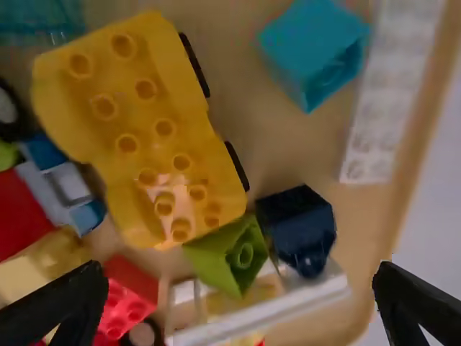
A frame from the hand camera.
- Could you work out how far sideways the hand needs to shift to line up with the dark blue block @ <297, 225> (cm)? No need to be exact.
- Right 3 cm.
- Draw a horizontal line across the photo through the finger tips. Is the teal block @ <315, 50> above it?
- Yes.
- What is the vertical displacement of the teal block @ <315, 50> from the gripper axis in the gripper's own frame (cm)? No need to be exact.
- Up 7 cm.
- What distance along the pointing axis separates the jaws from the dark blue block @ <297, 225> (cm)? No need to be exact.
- 4 cm.
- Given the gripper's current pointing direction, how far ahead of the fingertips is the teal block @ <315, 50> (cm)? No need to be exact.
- 6 cm.
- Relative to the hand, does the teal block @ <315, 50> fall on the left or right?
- Right.
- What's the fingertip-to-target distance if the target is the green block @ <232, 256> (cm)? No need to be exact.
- 5 cm.
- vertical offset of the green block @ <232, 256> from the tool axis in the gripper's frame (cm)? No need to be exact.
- Down 3 cm.
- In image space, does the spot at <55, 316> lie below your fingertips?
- Yes.
